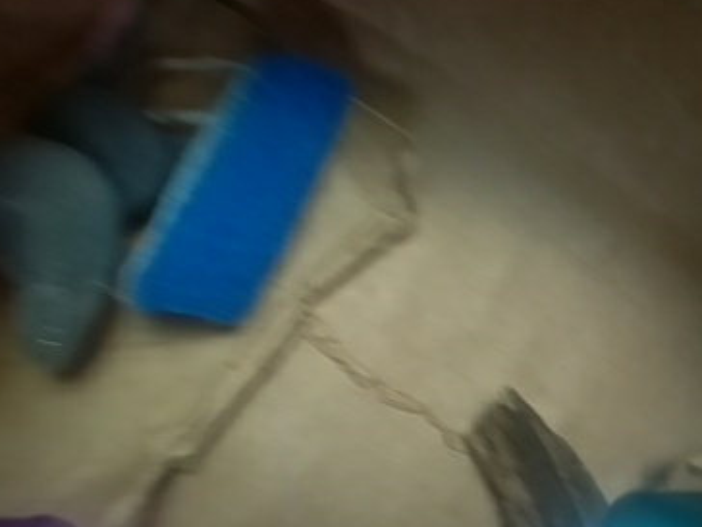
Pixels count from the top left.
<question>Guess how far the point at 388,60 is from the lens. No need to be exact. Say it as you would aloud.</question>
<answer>eighteen centimetres</answer>
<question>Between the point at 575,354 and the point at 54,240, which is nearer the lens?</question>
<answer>the point at 54,240</answer>
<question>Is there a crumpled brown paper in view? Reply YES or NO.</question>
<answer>YES</answer>
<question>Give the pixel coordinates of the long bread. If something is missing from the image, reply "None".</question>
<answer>None</answer>
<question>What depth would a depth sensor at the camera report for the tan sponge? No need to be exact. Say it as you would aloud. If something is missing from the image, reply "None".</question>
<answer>None</answer>
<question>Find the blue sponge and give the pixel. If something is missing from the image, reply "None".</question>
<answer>238,192</answer>
